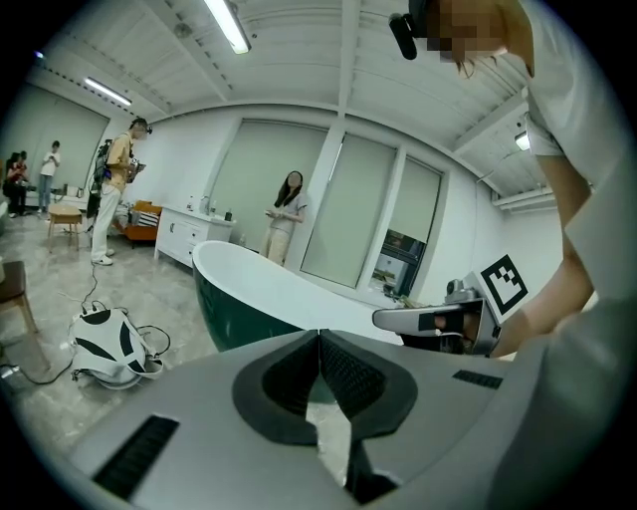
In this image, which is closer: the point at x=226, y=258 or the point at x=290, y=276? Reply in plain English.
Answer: Going with the point at x=226, y=258.
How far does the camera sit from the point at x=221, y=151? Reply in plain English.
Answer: Looks like 190.2 cm.
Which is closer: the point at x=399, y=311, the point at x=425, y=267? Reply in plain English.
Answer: Closer: the point at x=399, y=311
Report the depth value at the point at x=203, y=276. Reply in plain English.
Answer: Estimated at 50.0 cm.
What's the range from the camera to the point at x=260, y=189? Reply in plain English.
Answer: The point at x=260, y=189 sits about 205.6 cm away.
